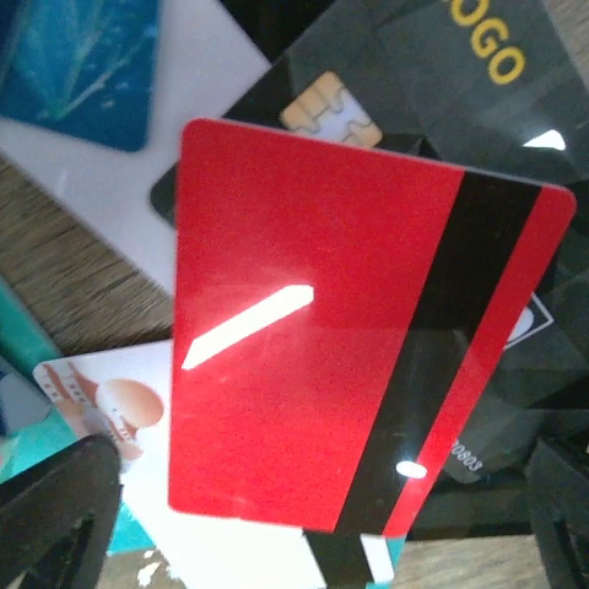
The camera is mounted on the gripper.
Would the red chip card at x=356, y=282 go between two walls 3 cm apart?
No.

